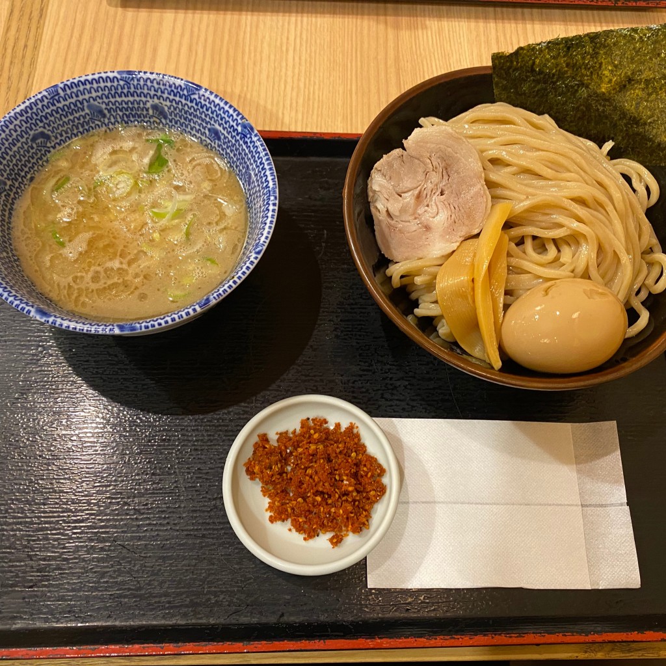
Width of the sliced chashu pork seen at (x=427, y=195) please. Use cm. Just the number.
5.8
To grasp the dipping broth seen at (x=130, y=224), what opening width is needed (cm)? Just the number.
11.1
I'd like to know the width of the white napkin seen at (x=506, y=508). Use cm. Just the number.
7.8
For a 2 cm opening, is the soft boiled egg seen at (x=564, y=327) narrow enough? True or false?
false
Does the small white dish seen at (x=255, y=503) surpass 6.3 cm in width? True or false?
true
